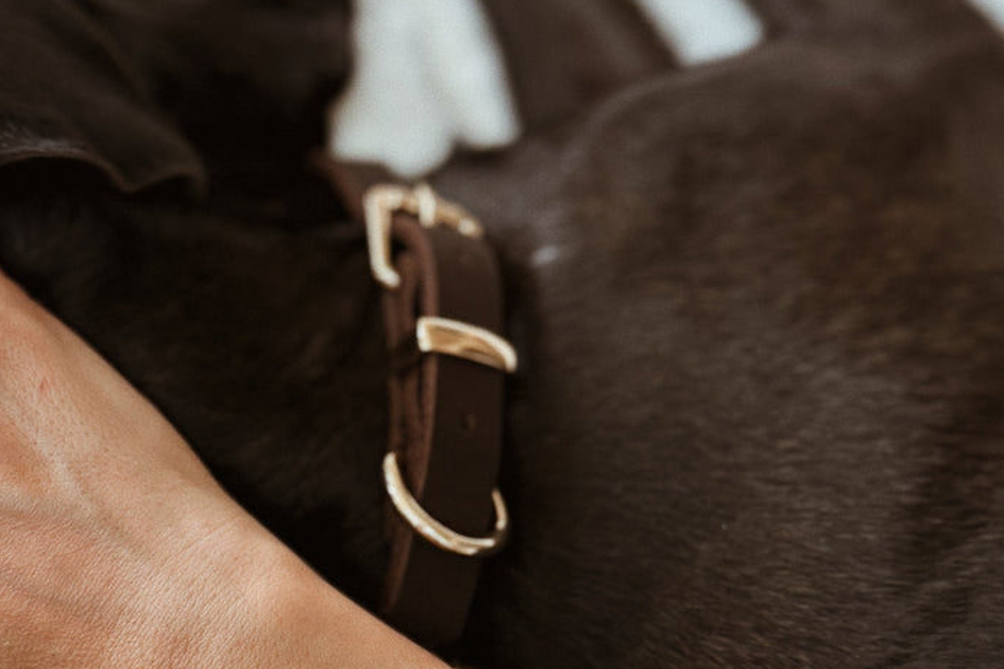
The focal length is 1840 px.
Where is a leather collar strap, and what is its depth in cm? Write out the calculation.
Pixel: (434, 396)
Endpoints: (418, 184), (452, 642)
Apparent size = √((452 − 418)² + (642 − 184)²) = 459 px
Real size ≈ 9.4 cm
Distance = focal length × real size ÷ apparent size = 1840 × 9.4 ÷ 459 = 37.7 cm
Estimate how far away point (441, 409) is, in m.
0.370
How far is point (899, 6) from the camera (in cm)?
46.7
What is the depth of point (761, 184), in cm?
41.6
